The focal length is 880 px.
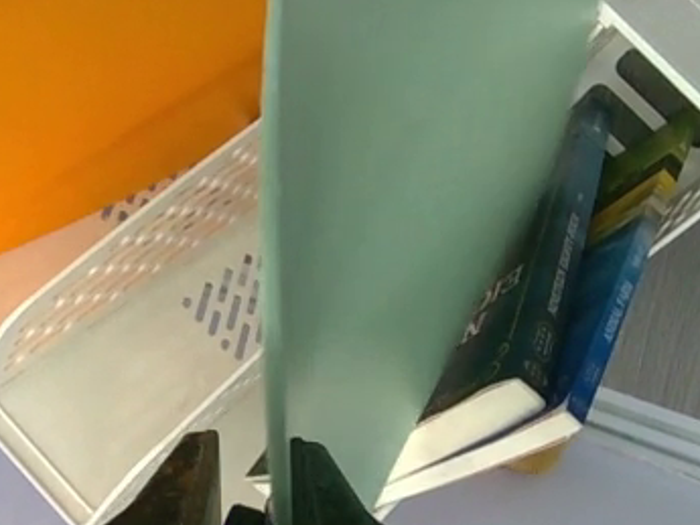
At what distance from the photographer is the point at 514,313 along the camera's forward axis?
1.094 ft

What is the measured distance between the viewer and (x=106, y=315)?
0.454 meters

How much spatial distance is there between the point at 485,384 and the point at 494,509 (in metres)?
0.283

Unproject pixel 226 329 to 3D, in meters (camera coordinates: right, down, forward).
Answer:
(-0.072, 0.039, 0.498)

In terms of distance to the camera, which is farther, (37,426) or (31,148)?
(37,426)

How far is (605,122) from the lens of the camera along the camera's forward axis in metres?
0.446

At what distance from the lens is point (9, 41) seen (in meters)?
0.300

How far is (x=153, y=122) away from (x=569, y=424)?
26.5 centimetres

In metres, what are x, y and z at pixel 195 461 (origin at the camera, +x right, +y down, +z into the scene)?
(-0.023, 0.029, 0.125)

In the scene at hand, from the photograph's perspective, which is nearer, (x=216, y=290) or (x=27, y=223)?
(x=27, y=223)

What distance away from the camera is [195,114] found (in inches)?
19.02

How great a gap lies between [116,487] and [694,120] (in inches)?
12.59

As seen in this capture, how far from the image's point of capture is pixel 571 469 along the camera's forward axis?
58.6 cm

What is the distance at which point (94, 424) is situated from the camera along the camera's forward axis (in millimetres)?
420

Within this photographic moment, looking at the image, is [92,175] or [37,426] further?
[92,175]

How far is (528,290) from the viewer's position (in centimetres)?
34.1

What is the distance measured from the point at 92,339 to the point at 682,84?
0.294 metres
